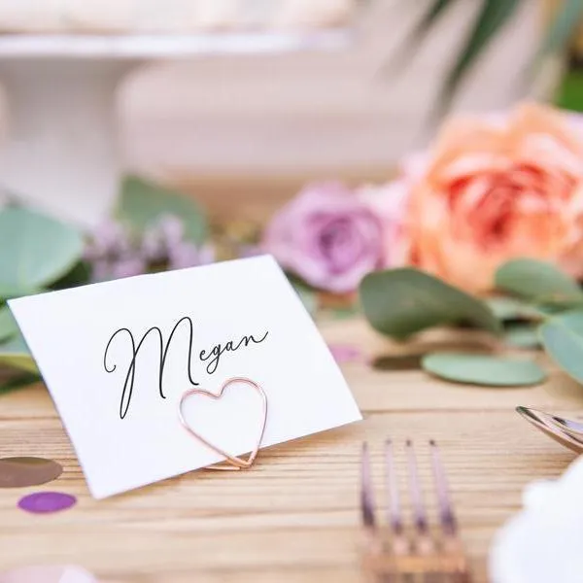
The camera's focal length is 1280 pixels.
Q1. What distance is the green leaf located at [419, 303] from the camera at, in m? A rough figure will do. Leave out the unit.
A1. 0.48

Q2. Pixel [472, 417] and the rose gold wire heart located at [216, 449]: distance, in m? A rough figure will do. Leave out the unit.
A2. 0.09

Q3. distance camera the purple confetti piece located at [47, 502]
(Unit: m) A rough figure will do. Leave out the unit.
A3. 0.35

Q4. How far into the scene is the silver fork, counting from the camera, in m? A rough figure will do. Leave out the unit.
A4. 0.33

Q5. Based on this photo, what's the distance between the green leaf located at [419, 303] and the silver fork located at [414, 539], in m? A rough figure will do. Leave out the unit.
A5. 0.16

